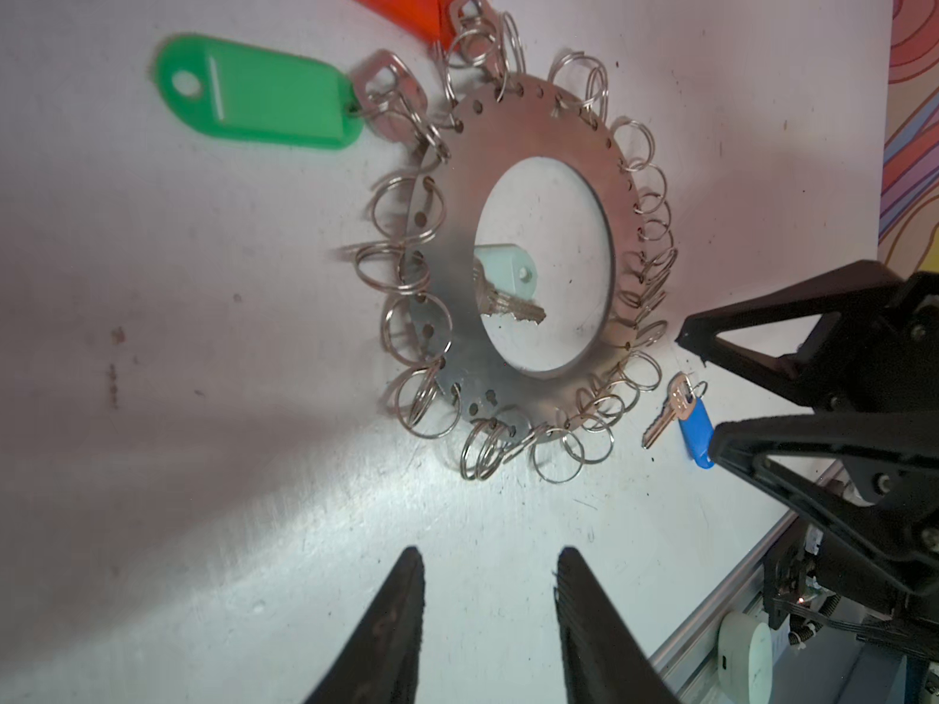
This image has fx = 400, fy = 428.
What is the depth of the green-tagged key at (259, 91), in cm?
10.1
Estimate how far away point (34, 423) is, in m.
0.087
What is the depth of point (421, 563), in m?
0.089
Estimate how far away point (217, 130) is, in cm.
10.1
